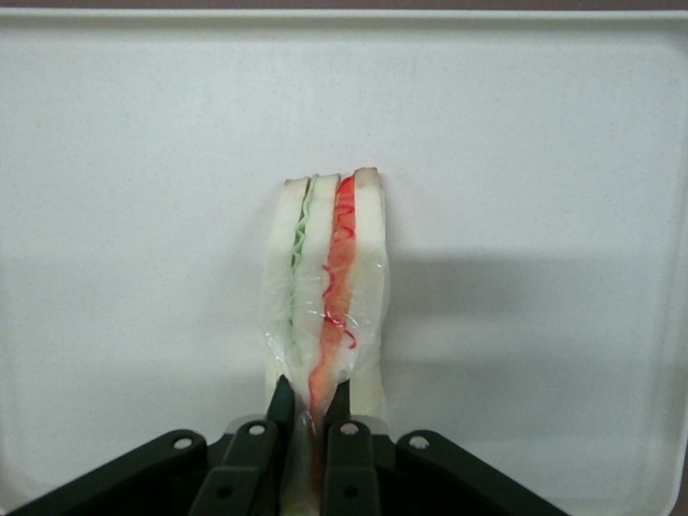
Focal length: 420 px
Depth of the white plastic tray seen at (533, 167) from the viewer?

20.0 cm

